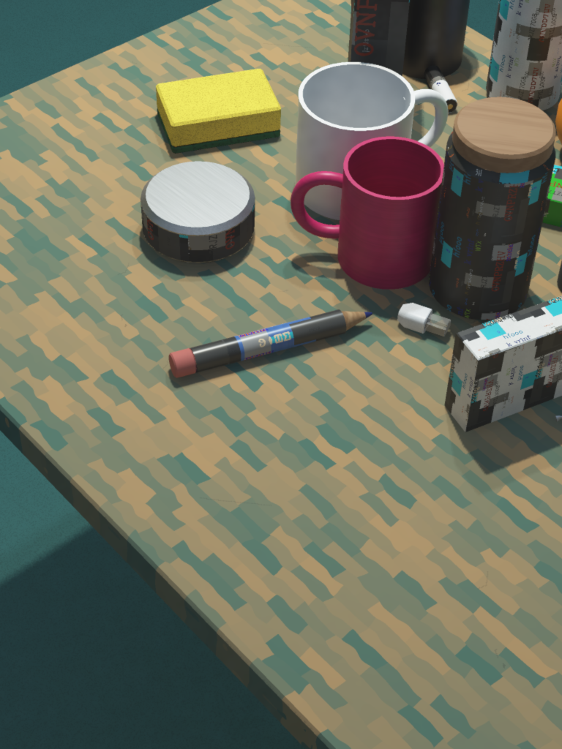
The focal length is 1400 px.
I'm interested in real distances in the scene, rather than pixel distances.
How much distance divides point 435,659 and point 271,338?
0.263 meters

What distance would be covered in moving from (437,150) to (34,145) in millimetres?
328

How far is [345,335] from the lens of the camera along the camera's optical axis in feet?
3.243

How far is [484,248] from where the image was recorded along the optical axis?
0.946 metres

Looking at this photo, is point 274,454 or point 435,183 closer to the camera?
point 274,454

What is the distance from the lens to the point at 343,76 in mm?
1077

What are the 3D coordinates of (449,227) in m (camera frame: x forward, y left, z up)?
(0.953, -0.115, 0.100)

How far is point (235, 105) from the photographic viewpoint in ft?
3.689

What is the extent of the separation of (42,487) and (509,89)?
804 millimetres

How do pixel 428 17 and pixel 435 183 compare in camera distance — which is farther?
pixel 428 17

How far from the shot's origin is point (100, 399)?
942mm

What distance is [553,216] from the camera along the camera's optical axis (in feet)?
3.508

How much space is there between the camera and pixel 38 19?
2.388 m

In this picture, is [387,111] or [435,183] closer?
[435,183]

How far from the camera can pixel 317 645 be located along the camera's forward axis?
2.664ft

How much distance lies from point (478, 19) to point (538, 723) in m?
1.836

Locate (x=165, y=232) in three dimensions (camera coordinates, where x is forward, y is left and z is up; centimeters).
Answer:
(101.8, 8.4, 10.4)
